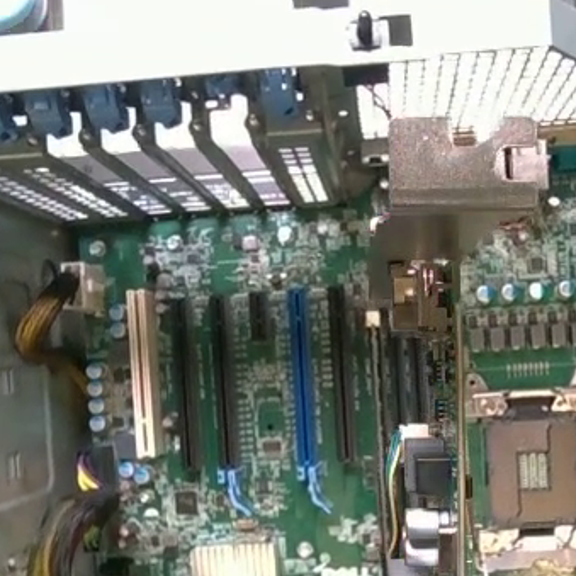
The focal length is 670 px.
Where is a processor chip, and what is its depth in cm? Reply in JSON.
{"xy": [536, 456], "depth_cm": 34.5}
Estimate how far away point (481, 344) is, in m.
0.340
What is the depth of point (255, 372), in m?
0.352
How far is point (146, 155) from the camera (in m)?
0.257
